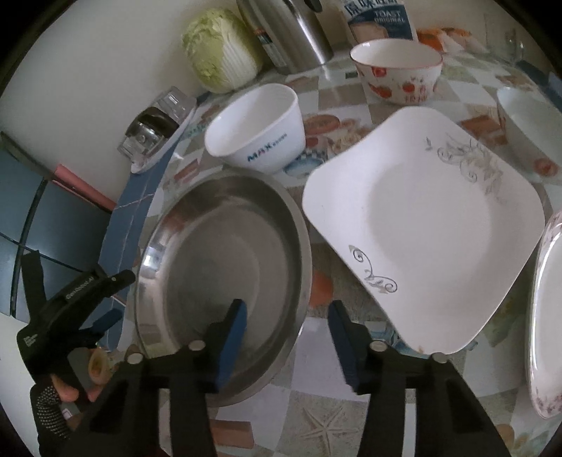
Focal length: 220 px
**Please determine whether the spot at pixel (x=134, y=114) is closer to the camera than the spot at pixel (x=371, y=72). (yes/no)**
No.

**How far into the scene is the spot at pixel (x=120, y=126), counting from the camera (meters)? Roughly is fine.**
0.56

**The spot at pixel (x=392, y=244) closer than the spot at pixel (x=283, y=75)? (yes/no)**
Yes.

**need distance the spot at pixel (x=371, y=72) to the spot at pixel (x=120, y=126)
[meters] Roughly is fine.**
0.90

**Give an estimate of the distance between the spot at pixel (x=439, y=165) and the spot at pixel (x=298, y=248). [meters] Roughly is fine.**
0.15

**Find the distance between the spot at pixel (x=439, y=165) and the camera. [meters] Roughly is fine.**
0.14

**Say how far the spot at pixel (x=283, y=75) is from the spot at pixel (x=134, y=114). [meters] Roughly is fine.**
0.59

